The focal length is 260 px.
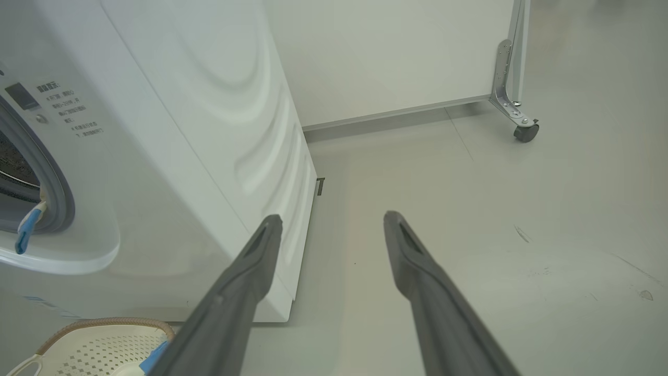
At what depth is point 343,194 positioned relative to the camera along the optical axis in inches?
29.13

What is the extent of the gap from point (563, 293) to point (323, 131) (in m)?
0.863

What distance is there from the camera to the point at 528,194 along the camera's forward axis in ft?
1.944

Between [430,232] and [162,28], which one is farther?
[430,232]

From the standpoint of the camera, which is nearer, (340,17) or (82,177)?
(82,177)

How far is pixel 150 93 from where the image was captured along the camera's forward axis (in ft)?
0.765

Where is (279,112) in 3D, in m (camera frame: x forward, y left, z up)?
(0.544, 0.113, 0.155)

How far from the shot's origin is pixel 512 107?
29.93 inches

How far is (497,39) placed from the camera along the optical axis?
2.305ft

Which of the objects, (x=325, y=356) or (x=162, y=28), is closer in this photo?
(x=162, y=28)

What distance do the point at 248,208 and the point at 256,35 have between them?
1.055 ft

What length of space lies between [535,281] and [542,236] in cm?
10.9

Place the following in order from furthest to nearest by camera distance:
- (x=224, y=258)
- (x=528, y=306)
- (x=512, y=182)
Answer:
(x=512, y=182) > (x=528, y=306) > (x=224, y=258)

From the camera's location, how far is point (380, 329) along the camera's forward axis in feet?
1.463

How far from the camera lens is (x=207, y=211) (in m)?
0.296

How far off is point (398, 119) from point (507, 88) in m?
0.353

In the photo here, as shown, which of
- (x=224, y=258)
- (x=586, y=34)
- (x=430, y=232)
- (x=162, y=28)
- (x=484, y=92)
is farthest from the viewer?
(x=586, y=34)

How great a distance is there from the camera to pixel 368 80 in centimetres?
80.5

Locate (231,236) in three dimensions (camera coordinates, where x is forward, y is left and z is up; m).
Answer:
(0.335, 0.132, -0.066)

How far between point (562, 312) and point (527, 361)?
0.351 ft

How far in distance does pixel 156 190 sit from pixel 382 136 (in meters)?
0.786

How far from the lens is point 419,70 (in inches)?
30.66

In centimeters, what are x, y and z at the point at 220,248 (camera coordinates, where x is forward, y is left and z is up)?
(31.6, 13.9, -7.7)
